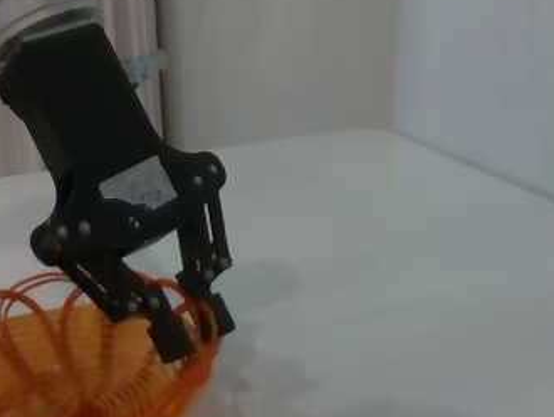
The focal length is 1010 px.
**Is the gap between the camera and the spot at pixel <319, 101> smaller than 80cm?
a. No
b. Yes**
a. No

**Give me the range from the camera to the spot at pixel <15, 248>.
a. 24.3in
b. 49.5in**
a. 24.3in

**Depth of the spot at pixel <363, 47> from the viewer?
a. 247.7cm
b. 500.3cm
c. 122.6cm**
c. 122.6cm

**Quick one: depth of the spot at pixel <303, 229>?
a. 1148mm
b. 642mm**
b. 642mm

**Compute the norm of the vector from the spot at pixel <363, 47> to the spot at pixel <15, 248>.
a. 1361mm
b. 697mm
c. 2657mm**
b. 697mm

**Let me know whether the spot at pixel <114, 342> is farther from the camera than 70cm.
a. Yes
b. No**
b. No

